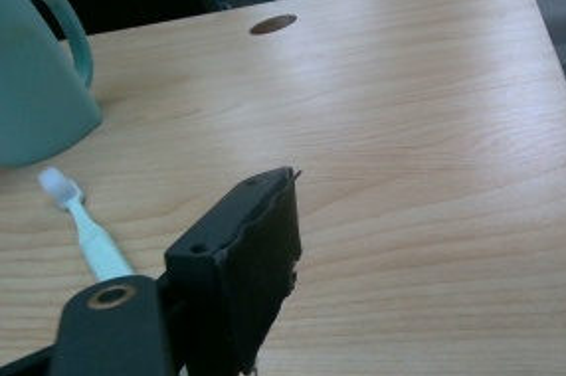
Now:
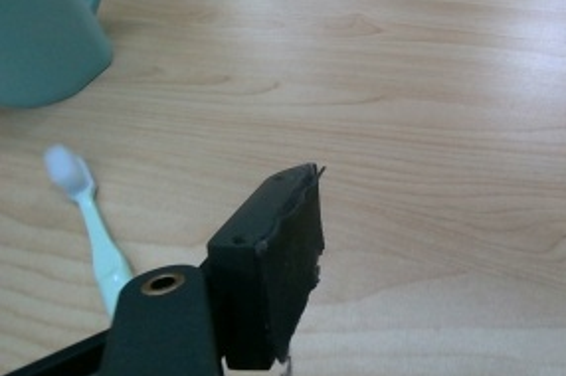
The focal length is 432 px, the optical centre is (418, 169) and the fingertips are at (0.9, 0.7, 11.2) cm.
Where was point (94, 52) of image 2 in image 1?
[85, 112]
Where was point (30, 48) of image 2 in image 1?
[31, 108]
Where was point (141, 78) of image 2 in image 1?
[126, 125]
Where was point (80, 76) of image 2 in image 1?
[73, 132]
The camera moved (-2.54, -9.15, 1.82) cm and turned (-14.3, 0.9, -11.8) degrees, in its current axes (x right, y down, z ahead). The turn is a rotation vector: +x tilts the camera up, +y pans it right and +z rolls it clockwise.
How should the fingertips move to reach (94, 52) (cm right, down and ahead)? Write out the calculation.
Match in image 1: (85, 112)
Lens distortion: small
Corrected for the turn = (85, 112) rotated by (14.3, -0.9, 11.8) degrees = (76, -82)
Shift in y = -82 - 52 = -134 px
Pixels from centre = -82 - 169 = -251 px
Depth = (focal length · move down - pixels from centre · move ahead) / shift = (432 · (-9.15) - (-251) · 1.82) / (-134) = (-3952.8 - (-456.82)) / (-134) = -3495.98 / (-134) = 26.1 cm
Right of the camera ≈ -19.9 cm
Down from the camera ≈ -7.2 cm
From the fingertips = (right, down, depth) - fingertips = (-19.9, -7.2, 26.1) - (0.9, 0.7, 11.2) = (-20.8, -7.9, 14.9) cm
Between the fingers? no
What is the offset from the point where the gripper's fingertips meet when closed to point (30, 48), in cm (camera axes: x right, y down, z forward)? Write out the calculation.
Match in image 1: (31, 108)
Lens distortion: small
Corrected for the turn = (31, 108) rotated by (14.3, -0.9, 11.8) degrees = (15, -101)
Shift in y = -101 - 48 = -149 px
Pixels from centre = -101 - 169 = -270 px
Depth = (focal length · move down - pixels from centre · move ahead) / shift = (432 · (-9.15) - (-270) · 1.82) / (-149) = (-3952.8 - (-491.4)) / (-149) = -3461.4 / (-149) = 23.2 cm
Right of the camera ≈ -21.1 cm
Down from the camera ≈ -6.6 cm
From the fingertips = (right, down, depth) - fingertips = (-21.1, -6.6, 23.2) - (0.9, 0.7, 11.2) = (-22.0, -7.3, 12.0) cm
Between the fingers? no
